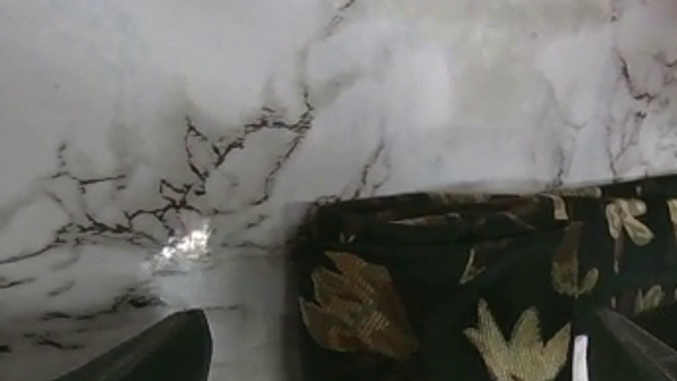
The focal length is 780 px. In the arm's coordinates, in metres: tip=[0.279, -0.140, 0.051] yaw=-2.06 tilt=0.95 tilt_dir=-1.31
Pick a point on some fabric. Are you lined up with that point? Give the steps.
Fabric: at (445, 304)
Going straight down, the gripper lands at: (353, 312)
Offset right in the picture: about 0.015 m
Offset up in the picture: about 0.000 m
Picture right, in the arm's axes = (cos(yaw), sin(yaw)) = (cos(-2.06), sin(-2.06)) = (-0.470, -0.883)
Picture up, in the arm's axes = (-sin(yaw), cos(yaw)) = (0.883, -0.470)
Move = offset right * picture right + offset up * picture up = 0.015 * (-0.470, -0.883) + 0.000 * (0.883, -0.470) = (-0.007, -0.013) m
Goal = tip + move = (0.279, -0.140) + (-0.007, -0.013) = (0.272, -0.153) m
Length of the move = sqrt((-0.007)^2 + (-0.013)^2) = 0.015 m
Lined up (within 0.02 m)? 0.015 < 0.02, so yes
